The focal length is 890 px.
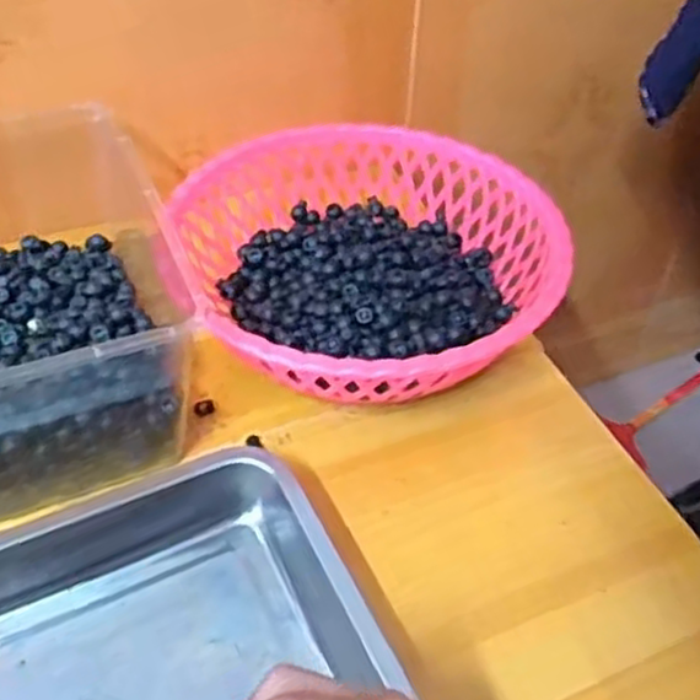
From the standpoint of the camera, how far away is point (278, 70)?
2.592ft

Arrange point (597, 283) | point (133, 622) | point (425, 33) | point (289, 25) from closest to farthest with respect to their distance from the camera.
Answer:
1. point (133, 622)
2. point (289, 25)
3. point (425, 33)
4. point (597, 283)

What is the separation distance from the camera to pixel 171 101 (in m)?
0.77

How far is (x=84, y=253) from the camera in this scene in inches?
29.56

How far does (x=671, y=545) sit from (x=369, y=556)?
0.649 feet

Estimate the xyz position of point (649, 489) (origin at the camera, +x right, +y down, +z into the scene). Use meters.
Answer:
(0.206, 0.093, 0.619)

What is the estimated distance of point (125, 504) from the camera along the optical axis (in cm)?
58.2

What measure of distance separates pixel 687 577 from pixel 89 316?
17.80 inches

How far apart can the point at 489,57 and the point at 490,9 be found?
0.05 metres

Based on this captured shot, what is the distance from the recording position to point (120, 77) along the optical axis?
734 mm

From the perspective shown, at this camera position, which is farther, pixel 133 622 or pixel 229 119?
pixel 229 119

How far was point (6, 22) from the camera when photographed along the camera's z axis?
0.67 meters

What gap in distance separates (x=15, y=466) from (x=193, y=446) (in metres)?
0.14

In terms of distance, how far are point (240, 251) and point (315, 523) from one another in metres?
0.27

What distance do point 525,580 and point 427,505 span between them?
0.253 feet

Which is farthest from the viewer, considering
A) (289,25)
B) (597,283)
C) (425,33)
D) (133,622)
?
(597,283)

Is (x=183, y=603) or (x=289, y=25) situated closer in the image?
(x=183, y=603)

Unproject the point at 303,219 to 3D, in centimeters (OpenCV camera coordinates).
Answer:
(-4.0, -11.8, 77.3)

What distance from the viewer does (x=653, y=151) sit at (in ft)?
3.38

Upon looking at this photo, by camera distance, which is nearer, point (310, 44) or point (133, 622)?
point (133, 622)

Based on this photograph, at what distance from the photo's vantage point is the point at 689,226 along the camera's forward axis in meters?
1.43

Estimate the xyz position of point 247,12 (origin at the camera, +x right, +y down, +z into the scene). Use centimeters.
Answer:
(-8.9, -29.6, 74.6)

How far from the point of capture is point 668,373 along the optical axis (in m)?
1.43
